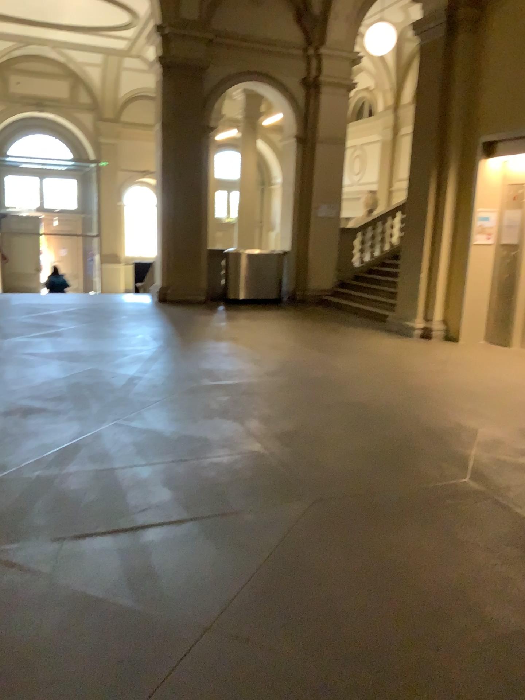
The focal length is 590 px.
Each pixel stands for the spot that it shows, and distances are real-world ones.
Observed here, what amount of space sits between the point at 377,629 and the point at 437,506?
3.76 ft

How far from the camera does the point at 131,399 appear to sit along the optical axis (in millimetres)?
4773

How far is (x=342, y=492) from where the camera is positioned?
3262mm

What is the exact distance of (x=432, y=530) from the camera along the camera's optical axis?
9.46 ft

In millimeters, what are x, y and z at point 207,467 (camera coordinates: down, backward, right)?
(721, -3523, -336)

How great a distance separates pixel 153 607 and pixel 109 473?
4.22ft

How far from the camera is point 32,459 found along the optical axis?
3.54m

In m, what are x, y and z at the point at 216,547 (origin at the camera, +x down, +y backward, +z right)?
(0.90, -2.65, -0.22)

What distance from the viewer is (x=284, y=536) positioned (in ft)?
9.07

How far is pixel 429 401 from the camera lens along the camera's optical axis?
497 cm

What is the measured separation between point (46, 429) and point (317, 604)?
2.50 meters

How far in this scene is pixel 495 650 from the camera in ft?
6.75

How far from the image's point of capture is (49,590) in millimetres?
2287

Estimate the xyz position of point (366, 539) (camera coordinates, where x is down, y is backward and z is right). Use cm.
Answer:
(90, -277, 49)

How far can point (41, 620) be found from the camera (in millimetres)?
2117

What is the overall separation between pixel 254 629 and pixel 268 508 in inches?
36.9
